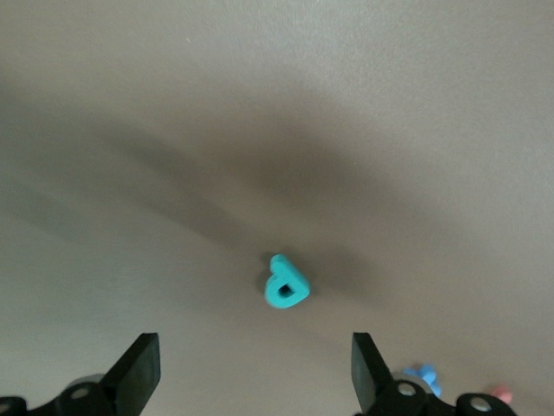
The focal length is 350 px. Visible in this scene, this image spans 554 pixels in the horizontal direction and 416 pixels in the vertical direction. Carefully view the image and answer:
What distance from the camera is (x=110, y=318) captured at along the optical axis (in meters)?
0.233

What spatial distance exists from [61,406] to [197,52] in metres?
0.151

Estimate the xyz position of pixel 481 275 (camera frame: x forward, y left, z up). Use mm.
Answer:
(214, -127, -42)

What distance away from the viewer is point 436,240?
20.5cm

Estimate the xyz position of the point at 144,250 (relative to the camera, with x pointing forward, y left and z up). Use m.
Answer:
(0.212, 0.081, -0.026)

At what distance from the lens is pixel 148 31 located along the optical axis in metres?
0.165

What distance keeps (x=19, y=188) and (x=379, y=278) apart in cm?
21.9

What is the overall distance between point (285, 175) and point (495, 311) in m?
0.165

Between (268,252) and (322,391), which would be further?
(322,391)

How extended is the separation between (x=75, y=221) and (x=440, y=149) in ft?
0.693

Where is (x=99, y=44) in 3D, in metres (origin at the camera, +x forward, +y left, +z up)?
(0.168, 0.086, 0.079)

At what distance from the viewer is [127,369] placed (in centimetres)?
12.0

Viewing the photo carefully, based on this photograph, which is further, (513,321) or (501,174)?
(513,321)

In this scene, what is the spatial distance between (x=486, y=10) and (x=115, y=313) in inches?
10.64

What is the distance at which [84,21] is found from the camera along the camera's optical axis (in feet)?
0.539

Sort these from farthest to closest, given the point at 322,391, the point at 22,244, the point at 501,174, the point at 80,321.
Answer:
the point at 322,391, the point at 80,321, the point at 22,244, the point at 501,174

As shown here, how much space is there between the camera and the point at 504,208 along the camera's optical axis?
196mm

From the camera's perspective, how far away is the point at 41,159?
191 millimetres

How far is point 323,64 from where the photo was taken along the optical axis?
0.169m

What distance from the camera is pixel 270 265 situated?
214mm

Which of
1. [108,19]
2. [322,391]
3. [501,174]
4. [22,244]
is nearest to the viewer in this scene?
[108,19]

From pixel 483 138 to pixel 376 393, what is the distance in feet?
0.461
